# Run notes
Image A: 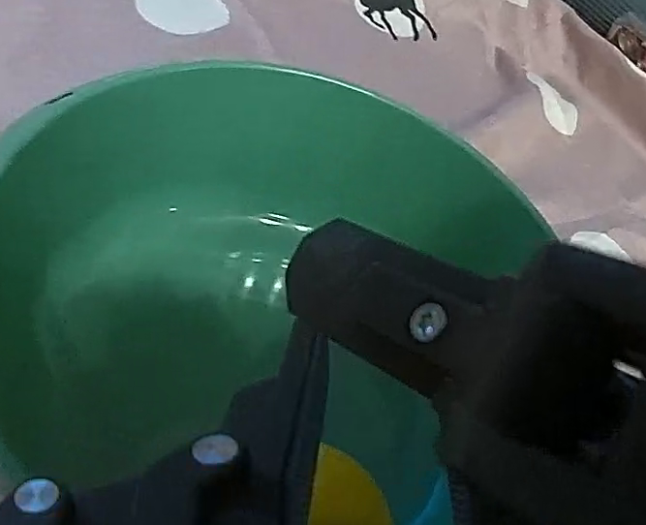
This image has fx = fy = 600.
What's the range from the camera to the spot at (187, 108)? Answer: 8.8 inches
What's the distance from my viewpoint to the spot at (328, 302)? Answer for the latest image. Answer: 3.6 inches
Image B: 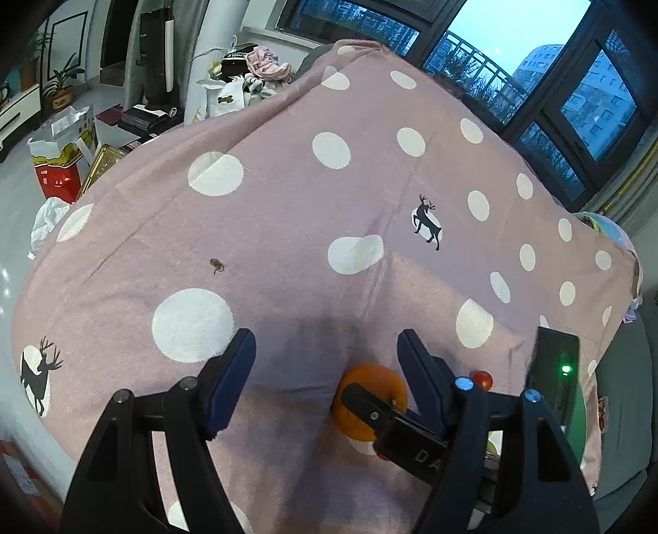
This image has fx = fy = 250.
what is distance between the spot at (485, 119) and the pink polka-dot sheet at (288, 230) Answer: 48.5 inches
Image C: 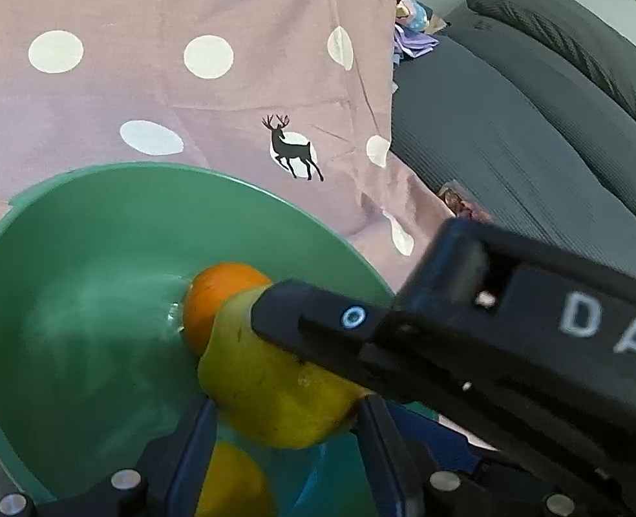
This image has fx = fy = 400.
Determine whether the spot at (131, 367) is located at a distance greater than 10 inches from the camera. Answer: No
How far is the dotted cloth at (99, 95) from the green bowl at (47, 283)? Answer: 11.0 inches
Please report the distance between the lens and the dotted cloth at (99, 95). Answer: 13.7 inches
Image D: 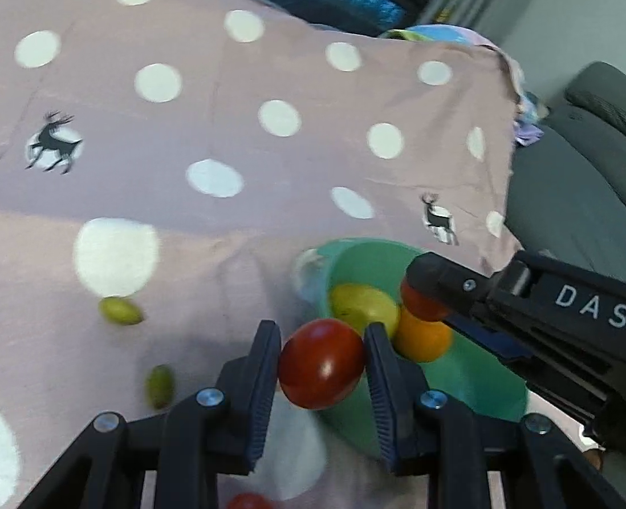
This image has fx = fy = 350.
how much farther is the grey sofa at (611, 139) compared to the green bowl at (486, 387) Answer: 15.1 inches
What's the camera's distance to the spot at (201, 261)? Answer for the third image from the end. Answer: 8.3 inches
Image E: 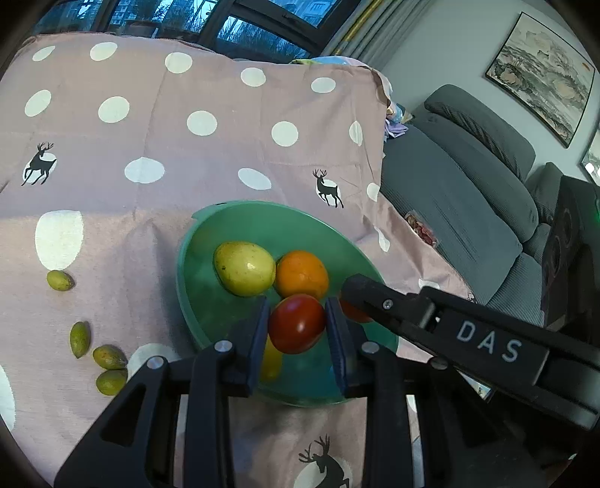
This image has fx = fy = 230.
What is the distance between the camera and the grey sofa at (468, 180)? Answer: 24.5 inches
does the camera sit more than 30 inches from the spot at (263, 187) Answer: No
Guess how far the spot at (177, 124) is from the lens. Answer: 14.1 inches
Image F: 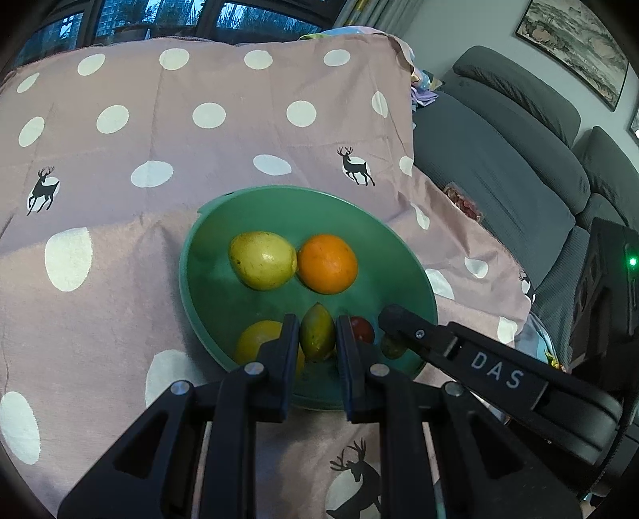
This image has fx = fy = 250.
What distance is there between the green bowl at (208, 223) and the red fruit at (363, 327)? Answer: 6.3 inches
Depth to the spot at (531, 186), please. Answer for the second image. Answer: 18.5 inches
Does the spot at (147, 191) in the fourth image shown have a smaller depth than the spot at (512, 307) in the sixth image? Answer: Yes
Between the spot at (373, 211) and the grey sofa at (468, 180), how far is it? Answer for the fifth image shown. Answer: 16.2 inches
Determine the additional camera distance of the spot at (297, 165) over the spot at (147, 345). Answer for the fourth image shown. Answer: 10.7 inches
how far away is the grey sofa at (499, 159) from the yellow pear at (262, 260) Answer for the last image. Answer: 28.1 inches
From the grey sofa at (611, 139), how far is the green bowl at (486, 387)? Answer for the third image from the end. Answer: 34.6 inches
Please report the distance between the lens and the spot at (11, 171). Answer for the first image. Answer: 6.4 inches
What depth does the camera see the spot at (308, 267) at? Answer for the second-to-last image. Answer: 9.4 inches
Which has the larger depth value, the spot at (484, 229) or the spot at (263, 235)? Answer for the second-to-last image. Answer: The spot at (484, 229)
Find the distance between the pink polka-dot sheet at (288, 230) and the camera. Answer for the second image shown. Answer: 10.7 inches
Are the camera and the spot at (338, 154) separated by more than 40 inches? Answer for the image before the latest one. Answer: No
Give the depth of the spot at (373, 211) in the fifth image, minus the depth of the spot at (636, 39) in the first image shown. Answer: 4.0 inches
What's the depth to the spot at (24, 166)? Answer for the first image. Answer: 6.7 inches
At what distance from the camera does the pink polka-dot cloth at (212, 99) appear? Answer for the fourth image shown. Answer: 17.8 inches
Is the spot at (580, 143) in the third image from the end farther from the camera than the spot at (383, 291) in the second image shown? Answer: Yes
